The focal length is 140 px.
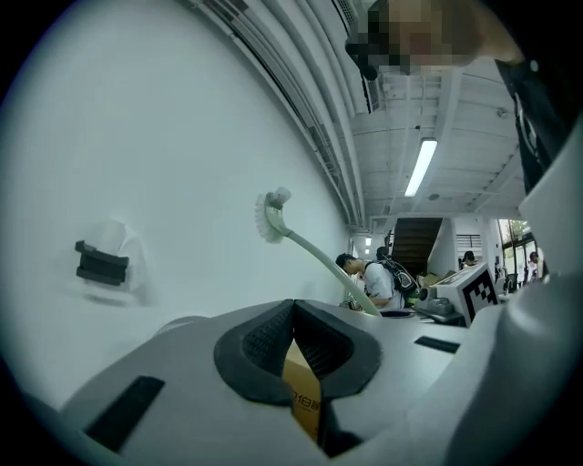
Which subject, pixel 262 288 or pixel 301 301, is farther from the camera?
pixel 262 288

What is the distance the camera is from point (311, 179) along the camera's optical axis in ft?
5.264

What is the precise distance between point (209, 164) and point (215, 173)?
5.4 centimetres

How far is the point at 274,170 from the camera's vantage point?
103.5 cm

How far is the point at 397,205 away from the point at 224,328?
12.099 feet

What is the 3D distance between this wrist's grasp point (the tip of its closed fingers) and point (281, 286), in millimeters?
1096

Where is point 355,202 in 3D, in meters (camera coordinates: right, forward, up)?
(1.359, 2.774, 0.568)

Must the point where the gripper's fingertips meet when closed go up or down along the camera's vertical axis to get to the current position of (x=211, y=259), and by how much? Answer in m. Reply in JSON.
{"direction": "down", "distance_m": 0.100}

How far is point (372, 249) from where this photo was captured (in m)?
3.809

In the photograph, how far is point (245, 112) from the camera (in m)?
0.737

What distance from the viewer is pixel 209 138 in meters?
0.569

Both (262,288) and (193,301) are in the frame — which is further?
(262,288)

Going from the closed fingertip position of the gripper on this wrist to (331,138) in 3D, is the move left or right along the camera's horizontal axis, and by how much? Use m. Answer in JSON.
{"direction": "right", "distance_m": 0.406}

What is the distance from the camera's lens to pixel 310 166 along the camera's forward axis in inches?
63.09

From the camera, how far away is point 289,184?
1221 millimetres

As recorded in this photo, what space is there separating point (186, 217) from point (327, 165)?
6.196ft

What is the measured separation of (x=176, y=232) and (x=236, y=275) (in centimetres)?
40.1

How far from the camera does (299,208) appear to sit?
1.356m

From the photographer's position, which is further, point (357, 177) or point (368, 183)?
point (368, 183)

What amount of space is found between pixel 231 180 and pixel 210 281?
550 mm

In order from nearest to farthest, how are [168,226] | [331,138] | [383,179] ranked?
[168,226], [331,138], [383,179]

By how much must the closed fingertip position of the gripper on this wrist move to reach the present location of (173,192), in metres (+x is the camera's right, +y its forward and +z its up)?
(-0.500, 0.344, 0.204)

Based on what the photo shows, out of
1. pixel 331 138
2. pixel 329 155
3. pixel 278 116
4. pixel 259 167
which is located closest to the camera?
pixel 259 167

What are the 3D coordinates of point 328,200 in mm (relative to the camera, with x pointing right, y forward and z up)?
(578, 2148, 455)

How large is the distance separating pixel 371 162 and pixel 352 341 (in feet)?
8.180

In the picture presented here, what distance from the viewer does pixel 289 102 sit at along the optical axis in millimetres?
1053

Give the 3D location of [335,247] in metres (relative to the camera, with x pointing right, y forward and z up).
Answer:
(0.824, 2.542, -0.349)
